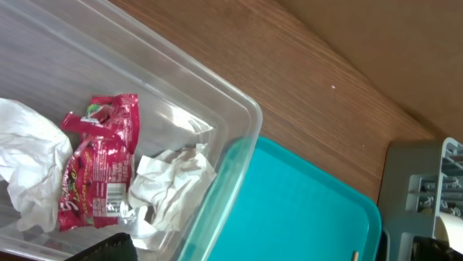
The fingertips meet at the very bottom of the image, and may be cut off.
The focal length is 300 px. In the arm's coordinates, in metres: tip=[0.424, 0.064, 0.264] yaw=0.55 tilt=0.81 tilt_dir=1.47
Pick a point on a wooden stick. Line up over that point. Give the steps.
Wooden stick: at (356, 253)
Where the gripper would land: (146, 207)
Error right in the picture ≈ 0.323 m
Error up in the picture ≈ -0.080 m
Picture right, in the arm's axes = (cos(yaw), sin(yaw)) = (cos(0.55), sin(0.55)) = (0.853, 0.523)
Picture up, in the arm's axes = (-sin(yaw), cos(yaw)) = (-0.523, 0.853)
Move = error right * picture right + error up * picture up = 0.323 * (0.853, 0.523) + (-0.080) * (-0.523, 0.853) = (0.317, 0.101) m
Target = tip + move = (0.424, 0.064) + (0.317, 0.101) = (0.741, 0.165) m
Length of the move = sqrt(0.317^2 + 0.101^2) = 0.333 m
Lined up to begin with (within 0.02 m)? 0.333 >= 0.02, so no
